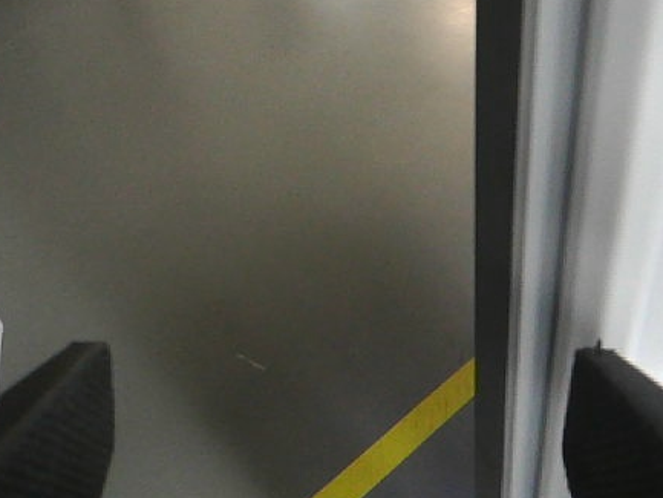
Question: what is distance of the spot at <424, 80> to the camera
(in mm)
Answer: 1993 mm

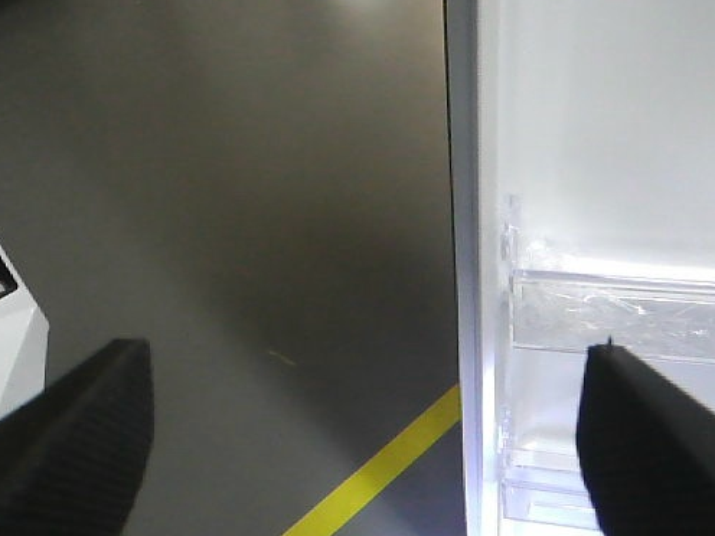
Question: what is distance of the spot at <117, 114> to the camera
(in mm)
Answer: 2207 mm

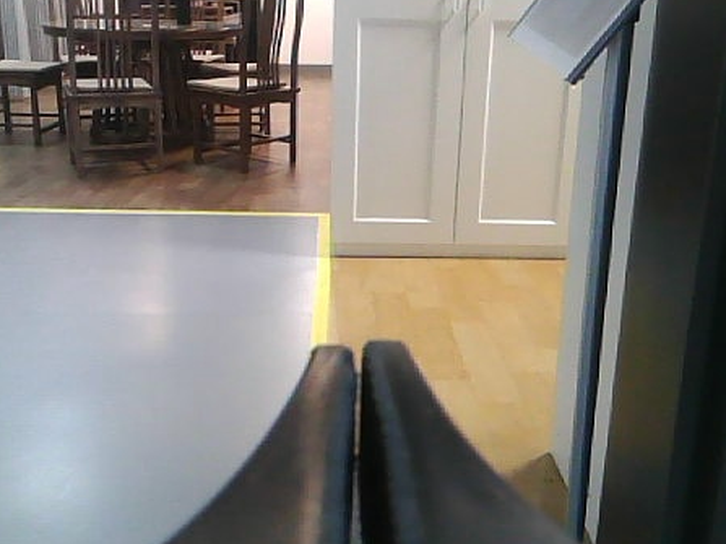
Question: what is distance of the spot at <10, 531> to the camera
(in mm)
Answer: 1577 mm

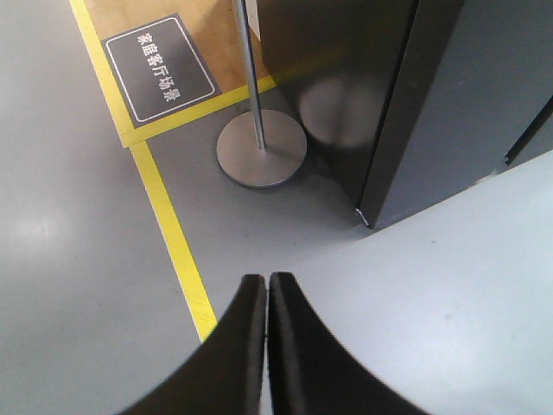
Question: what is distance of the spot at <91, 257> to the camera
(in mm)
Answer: 1175 mm

